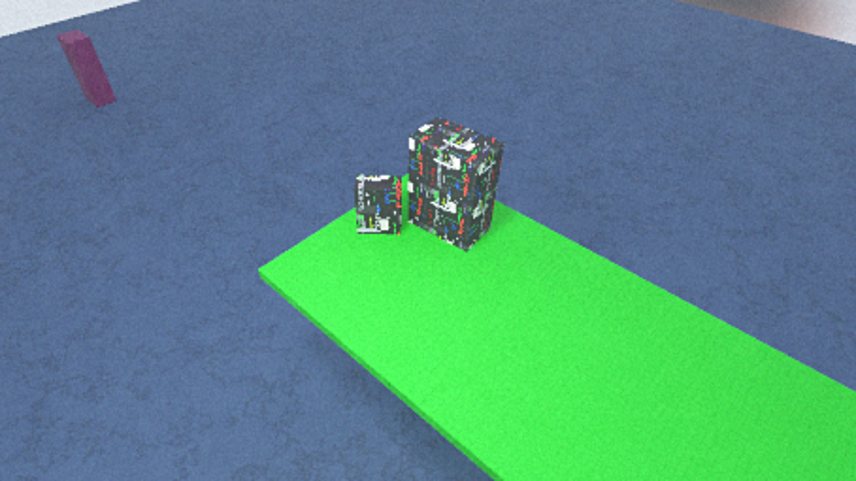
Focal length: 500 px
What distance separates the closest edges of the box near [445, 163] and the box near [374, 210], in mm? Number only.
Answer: 16
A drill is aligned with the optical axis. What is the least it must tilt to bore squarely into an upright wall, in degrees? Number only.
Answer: 44
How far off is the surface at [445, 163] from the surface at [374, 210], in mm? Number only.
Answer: 207
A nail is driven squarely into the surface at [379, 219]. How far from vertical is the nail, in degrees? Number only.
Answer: 90
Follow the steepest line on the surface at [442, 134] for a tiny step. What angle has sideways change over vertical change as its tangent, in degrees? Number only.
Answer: 90
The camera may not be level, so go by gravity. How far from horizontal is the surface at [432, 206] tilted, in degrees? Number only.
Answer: 90
